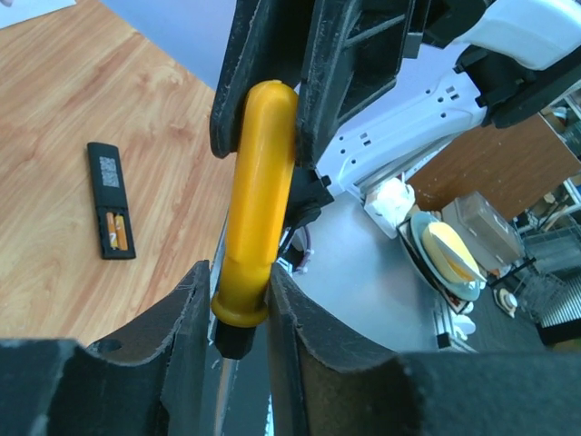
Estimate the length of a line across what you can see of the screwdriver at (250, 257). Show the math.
Physical span ≈ 1.5 cm
Opposite edges: (225, 253), (273, 261)
Span in the image = √((273 − 225)² + (261 − 253)²) = 49 px
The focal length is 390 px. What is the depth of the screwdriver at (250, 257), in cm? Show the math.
Distance from the camera = focal length × physical span ÷ span in the image = 390 × 1.5 ÷ 49 = 11.9 cm
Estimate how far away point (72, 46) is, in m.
0.552
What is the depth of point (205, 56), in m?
0.729
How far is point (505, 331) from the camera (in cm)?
318.3
